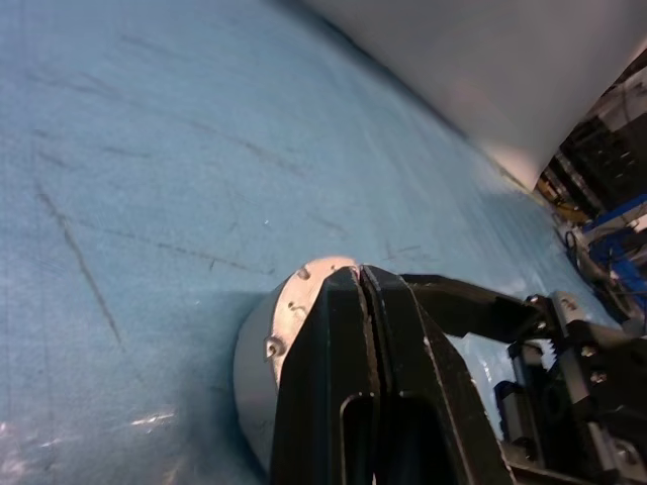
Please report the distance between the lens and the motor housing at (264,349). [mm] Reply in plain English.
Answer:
Looking through the camera, the motor housing at (264,349) is about 132 mm away.
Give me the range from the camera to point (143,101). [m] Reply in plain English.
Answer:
Measured from the camera, point (143,101) is 0.196 m away.
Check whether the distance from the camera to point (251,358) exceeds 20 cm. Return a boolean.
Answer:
false
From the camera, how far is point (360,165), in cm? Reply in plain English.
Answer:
From the lens, point (360,165) is about 34.5 cm away.
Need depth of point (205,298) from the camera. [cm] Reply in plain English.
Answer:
The distance from the camera to point (205,298) is 15.9 cm.
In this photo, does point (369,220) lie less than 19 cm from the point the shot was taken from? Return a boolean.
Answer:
false
